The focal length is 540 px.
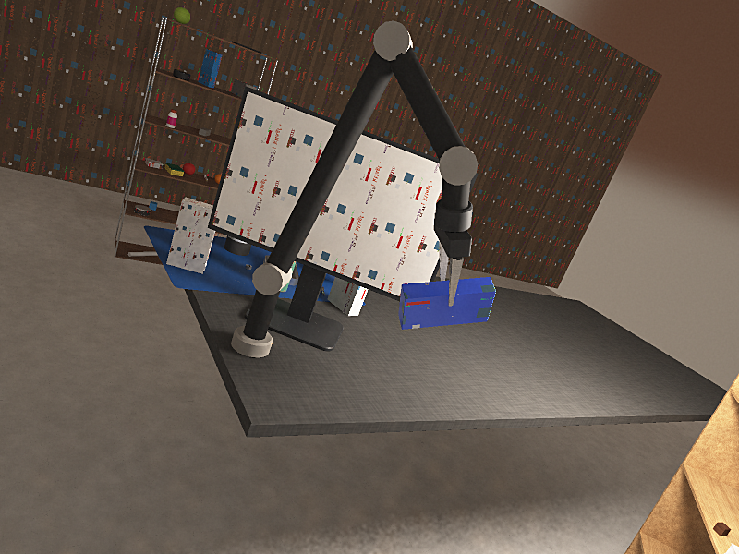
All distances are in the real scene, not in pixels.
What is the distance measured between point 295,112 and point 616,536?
2122 millimetres

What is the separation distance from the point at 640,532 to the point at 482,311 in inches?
49.81

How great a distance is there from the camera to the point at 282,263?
40.93 inches

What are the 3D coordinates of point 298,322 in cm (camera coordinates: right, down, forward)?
(-16.8, 10.9, 129.6)

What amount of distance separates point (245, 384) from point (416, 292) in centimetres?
35.6

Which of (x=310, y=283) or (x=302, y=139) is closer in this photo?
(x=302, y=139)

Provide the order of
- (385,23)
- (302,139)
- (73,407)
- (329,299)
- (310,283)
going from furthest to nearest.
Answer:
(73,407) → (329,299) → (310,283) → (302,139) → (385,23)

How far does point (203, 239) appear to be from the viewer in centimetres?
135.5

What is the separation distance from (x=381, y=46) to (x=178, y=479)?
143.6 centimetres

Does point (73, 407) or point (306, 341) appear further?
point (73, 407)

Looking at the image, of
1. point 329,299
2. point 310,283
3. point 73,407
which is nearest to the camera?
point 310,283

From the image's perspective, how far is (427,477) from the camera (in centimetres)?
215.4

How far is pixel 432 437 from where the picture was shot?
2.445 m

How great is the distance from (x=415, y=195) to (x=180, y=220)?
0.582 meters

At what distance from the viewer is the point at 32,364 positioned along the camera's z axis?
77.51 inches

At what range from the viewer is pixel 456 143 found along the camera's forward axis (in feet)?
2.858

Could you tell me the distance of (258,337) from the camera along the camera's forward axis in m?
1.091

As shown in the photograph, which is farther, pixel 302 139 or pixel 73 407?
pixel 73 407

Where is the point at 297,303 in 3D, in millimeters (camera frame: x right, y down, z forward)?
(-171, 63, 1300)

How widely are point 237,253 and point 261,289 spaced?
0.591 metres

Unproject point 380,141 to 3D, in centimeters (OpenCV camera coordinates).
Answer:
(2.3, -29.0, 116.5)

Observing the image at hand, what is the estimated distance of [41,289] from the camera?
2.456m

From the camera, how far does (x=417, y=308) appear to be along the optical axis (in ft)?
3.319
